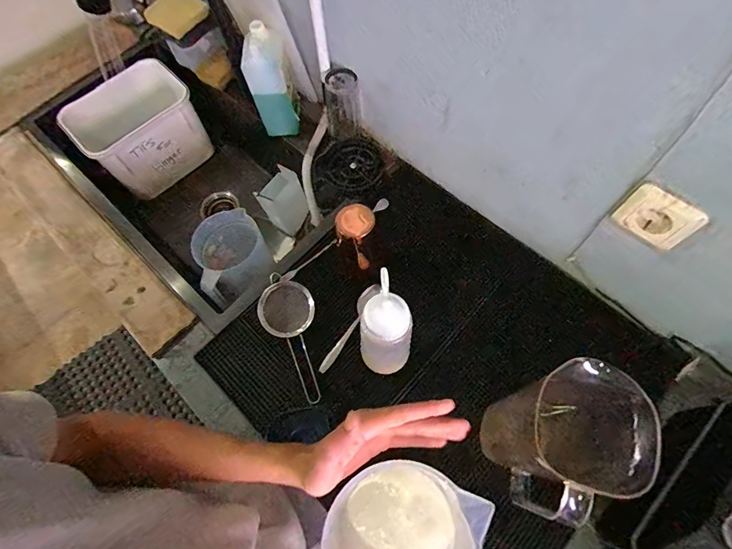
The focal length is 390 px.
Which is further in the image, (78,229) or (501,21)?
(78,229)

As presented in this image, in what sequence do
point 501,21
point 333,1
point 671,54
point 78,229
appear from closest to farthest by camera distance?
1. point 671,54
2. point 501,21
3. point 333,1
4. point 78,229

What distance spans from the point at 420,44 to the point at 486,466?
0.616 metres

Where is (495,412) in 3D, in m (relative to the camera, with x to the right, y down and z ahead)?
(0.184, 0.197, 0.564)

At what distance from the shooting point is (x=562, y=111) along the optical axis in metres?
0.541

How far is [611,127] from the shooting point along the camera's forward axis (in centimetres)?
49.3

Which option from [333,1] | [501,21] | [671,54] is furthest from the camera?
[333,1]

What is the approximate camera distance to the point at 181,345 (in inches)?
27.28

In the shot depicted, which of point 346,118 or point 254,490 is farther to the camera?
point 346,118

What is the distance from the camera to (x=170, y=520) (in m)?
0.379

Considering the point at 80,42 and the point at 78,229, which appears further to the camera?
the point at 80,42

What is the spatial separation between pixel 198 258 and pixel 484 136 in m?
0.606

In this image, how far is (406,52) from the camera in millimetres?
622

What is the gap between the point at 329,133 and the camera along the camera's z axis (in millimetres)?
832

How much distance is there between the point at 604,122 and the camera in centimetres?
49.9

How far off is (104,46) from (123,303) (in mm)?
674

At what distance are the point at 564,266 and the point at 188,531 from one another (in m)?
0.653

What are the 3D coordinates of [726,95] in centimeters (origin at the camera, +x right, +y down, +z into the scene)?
(32.9, -16.3, 36.2)

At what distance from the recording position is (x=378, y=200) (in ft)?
2.570

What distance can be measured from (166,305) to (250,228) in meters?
0.236

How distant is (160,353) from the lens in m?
0.688

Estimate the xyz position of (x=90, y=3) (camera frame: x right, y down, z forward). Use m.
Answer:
(-0.505, -0.496, 0.722)

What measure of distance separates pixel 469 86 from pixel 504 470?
553mm
